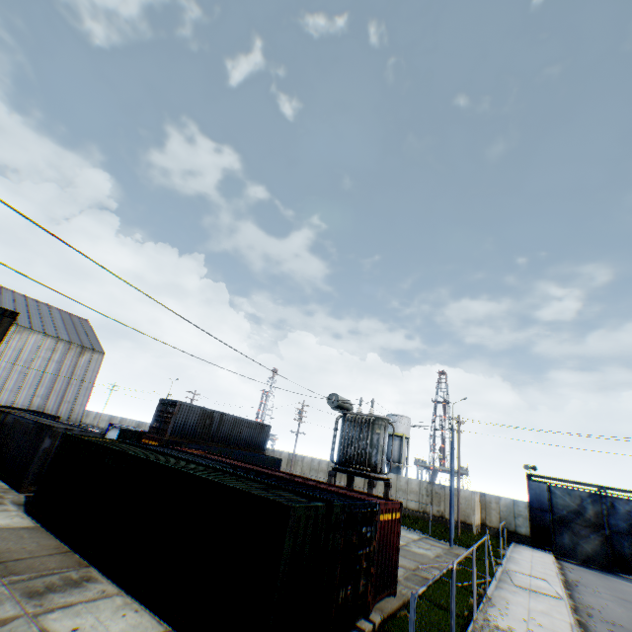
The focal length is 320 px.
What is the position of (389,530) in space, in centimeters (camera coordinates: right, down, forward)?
(266, 778, 1145)

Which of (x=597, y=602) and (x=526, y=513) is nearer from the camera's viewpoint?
(x=597, y=602)

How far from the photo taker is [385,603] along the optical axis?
10586 millimetres

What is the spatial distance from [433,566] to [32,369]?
44.6 metres

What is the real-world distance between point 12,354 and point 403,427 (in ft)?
177

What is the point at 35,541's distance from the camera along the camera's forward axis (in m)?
10.0

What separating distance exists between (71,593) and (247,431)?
24.6 m

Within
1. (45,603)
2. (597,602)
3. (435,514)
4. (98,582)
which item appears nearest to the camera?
(45,603)

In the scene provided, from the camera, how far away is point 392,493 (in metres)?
33.5

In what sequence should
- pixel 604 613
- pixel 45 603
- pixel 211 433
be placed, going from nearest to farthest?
pixel 45 603, pixel 604 613, pixel 211 433

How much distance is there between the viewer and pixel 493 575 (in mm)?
17297

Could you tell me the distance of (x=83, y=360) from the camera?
41.6m

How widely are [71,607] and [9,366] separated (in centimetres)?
3997

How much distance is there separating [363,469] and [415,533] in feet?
43.1

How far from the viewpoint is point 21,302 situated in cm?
4284

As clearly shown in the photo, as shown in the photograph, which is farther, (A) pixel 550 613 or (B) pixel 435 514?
(B) pixel 435 514

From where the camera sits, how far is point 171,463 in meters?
11.0

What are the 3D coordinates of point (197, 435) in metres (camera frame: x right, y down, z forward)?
(-10.09, 10.26, 27.02)

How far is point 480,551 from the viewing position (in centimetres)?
2200

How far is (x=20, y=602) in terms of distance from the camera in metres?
6.95

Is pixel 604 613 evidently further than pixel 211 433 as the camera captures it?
No

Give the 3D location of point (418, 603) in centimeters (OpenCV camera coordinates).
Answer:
(356, 1003, 1102)

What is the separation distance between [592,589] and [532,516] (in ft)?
38.4
